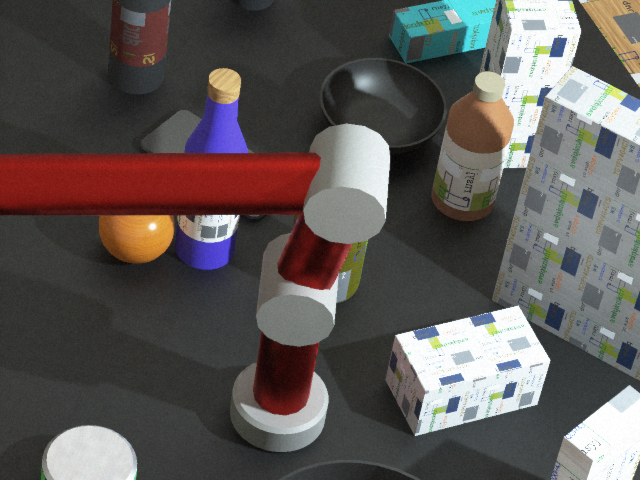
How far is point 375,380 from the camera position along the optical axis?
2.21m

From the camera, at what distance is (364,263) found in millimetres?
2306

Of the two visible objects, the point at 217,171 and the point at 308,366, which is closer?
the point at 217,171

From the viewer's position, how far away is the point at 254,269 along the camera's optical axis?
228.4 cm

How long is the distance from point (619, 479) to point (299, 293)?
13.23 inches

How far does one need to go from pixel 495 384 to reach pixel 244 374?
0.770ft

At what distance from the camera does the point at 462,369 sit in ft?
7.01

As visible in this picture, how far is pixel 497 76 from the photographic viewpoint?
7.449ft

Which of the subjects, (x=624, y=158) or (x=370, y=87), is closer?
(x=624, y=158)

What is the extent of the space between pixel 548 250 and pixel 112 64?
52.4 cm

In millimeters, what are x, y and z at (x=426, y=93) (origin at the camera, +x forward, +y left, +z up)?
(2449, -113, 156)

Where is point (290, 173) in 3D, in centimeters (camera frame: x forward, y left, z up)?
(190.7, 2.4, 5.5)

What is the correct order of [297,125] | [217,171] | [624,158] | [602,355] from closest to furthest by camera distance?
[217,171], [624,158], [602,355], [297,125]

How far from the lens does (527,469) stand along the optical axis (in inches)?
84.81

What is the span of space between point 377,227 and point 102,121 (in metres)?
0.57

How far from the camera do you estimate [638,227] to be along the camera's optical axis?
6.953ft

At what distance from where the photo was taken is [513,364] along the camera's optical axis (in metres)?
2.15
